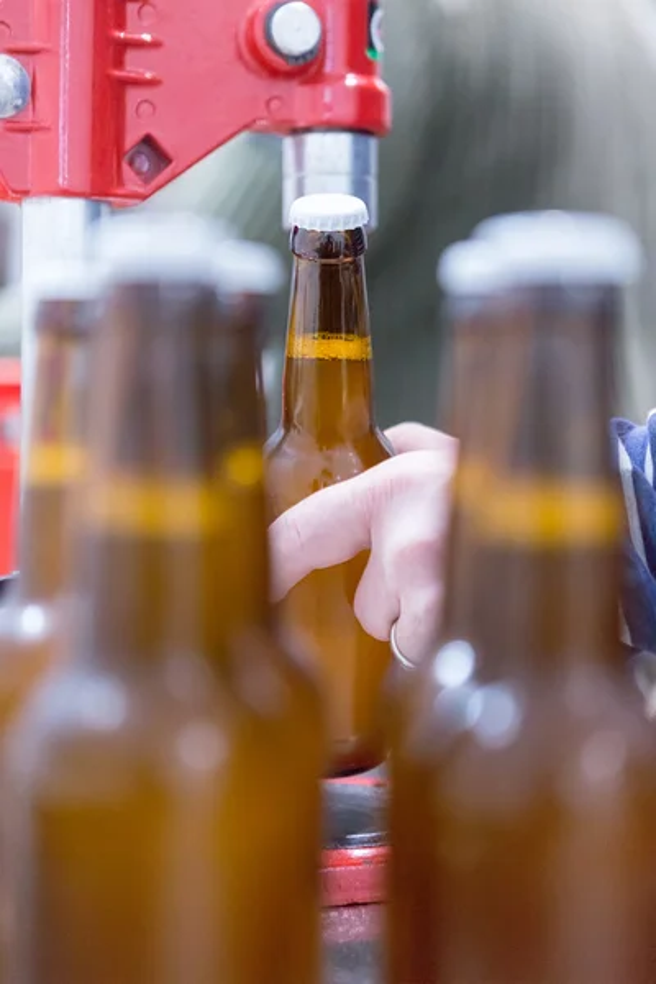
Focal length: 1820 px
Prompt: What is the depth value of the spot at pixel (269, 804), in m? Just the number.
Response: 0.390

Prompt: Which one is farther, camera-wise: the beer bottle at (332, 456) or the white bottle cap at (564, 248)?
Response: beer bottle

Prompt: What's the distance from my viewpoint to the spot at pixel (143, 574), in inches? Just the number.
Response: 15.3

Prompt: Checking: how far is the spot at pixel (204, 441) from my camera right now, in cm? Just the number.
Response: 38.9

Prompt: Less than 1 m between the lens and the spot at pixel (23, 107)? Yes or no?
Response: yes

